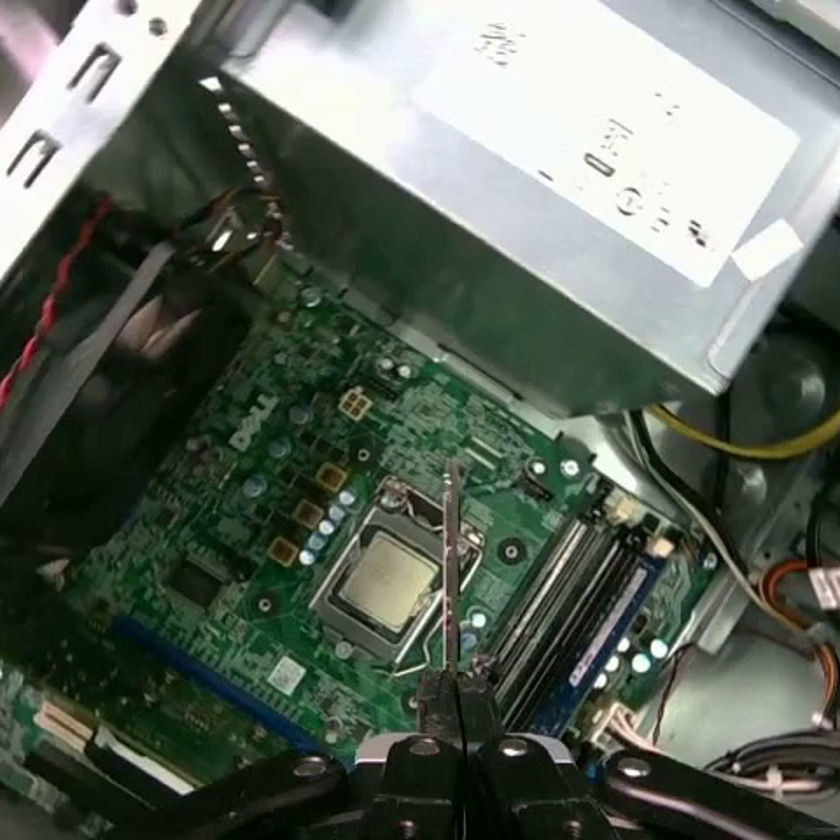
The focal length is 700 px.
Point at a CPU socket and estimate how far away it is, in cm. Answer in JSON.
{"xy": [377, 599], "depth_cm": 28.7}
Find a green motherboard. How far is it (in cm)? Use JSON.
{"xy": [191, 634], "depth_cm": 29.0}
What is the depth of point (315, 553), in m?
0.291
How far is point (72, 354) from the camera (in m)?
0.149
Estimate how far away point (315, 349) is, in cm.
29.6
